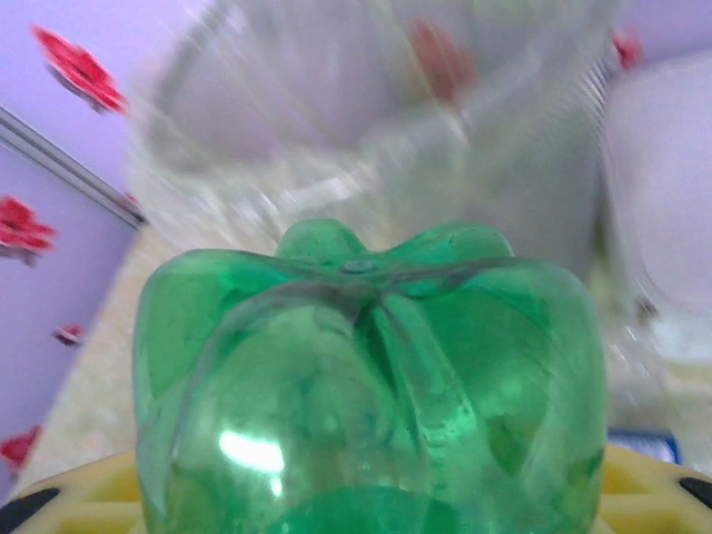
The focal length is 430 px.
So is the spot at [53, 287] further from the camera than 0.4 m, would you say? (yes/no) Yes
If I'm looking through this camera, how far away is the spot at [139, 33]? ~0.451 m
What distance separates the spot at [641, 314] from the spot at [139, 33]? ~0.529 m
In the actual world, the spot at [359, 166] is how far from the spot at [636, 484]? ~0.112 m
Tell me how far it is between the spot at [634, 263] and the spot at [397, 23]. ~0.255 m
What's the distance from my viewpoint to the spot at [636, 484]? ~0.061 m
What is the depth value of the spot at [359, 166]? ~0.143 m
